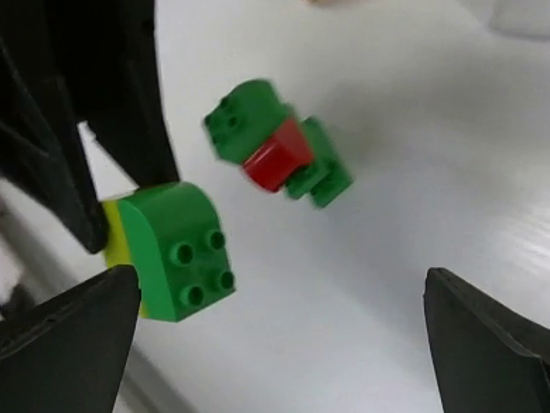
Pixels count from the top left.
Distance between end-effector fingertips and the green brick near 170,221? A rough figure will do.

about 7 cm

